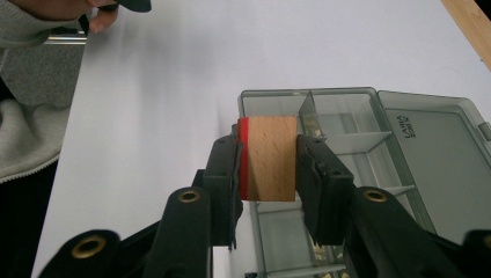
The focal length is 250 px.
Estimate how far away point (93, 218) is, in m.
0.201
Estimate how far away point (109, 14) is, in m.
0.247
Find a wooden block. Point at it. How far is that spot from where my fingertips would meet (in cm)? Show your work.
Where the fingertips would meet: at (264, 153), depth ≈ 11.2 cm
Wooden block: at (266, 132), depth ≈ 8.7 cm
Ahead = object depth − fingertip depth = 8.7 − 11.2 = -2.5 cm
Right of the fingertips ≈ -0.1 cm
Down from the fingertips ≈ -0.9 cm
Total distance = √(ahead² + right² + down²) = √((-2.5)² + (-0.1)² + (-0.9)²) = 2.7 cm
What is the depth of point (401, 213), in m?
0.061
